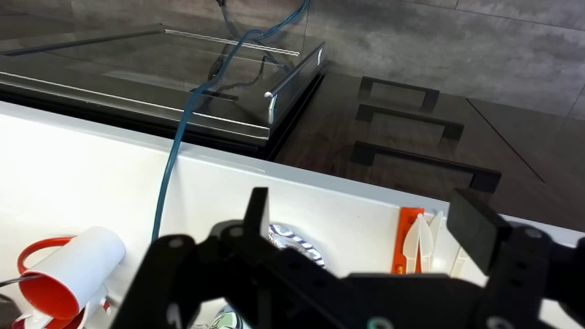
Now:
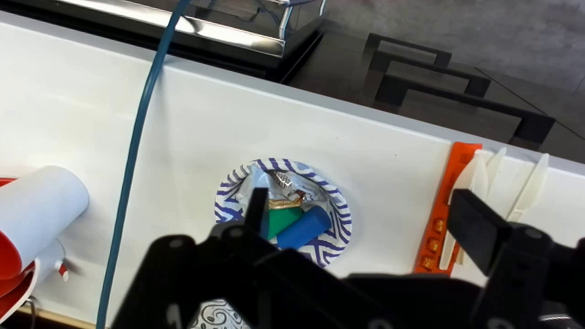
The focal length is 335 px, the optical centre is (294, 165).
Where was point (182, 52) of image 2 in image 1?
[192, 135]
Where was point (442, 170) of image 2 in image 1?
[395, 227]
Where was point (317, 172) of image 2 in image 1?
[297, 233]
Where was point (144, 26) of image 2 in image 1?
[162, 120]
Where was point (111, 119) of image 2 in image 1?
[140, 192]
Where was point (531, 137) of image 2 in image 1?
[483, 188]
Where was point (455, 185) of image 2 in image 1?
[405, 240]
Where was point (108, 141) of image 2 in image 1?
[138, 208]
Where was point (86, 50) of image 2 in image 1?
[121, 145]
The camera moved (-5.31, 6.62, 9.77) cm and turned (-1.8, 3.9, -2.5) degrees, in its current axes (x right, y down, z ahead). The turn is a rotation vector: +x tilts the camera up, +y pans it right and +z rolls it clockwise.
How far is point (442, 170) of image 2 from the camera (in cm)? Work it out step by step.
Match in image 1: (395, 227)
Lens distortion: small
Corrected for the turn = (395, 227) rotated by (1.8, -3.9, 2.5) degrees = (368, 219)
Disparity in x = 368 - 442 = -74 px
Pixels from centre = 368 - 294 = 74 px
Depth = (focal length * move right - pixels from centre * move ahead) / disparity = (335 * (-5.31) - 74 * 9.77) / (-74) = (-1778.85 - 722.98) / (-74) = -2501.83 / (-74) = 33.8 cm
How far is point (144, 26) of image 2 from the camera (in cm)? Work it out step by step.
Match in image 1: (162, 120)
Lens distortion: small
Corrected for the turn = (162, 120) rotated by (1.8, -3.9, 2.5) degrees = (137, 101)
Disparity in y = 101 - 26 = 75 px
Pixels from centre = 101 - 165 = -64 px
Depth = (focal length * move down - pixels from centre * move ahead) / disparity = (335 * 6.62 - (-64) * 9.77) / 75 = (2217.7 - (-625.28)) / 75 = 2842.98 / 75 = 37.9 cm
